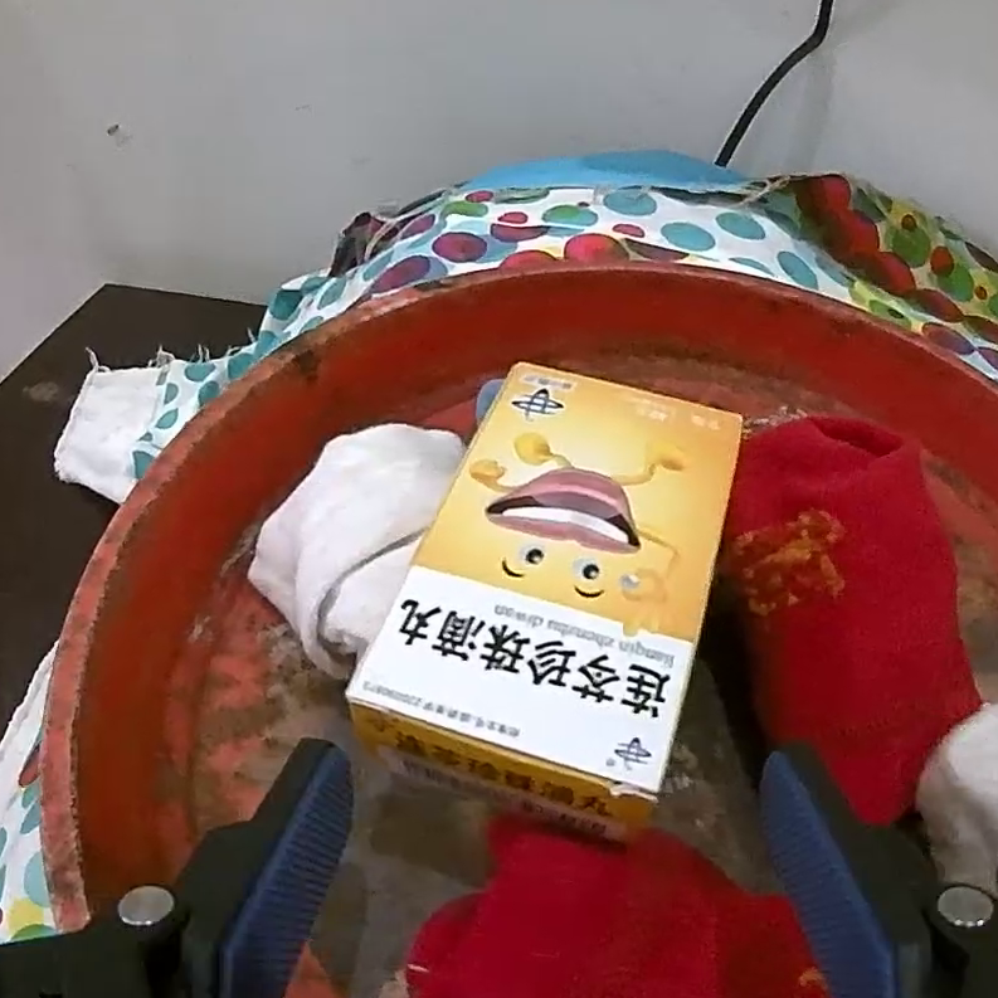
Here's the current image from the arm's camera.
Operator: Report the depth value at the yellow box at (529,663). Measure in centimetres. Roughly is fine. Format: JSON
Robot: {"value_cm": 12}
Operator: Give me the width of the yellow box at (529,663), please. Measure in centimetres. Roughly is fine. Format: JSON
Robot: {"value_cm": 5}
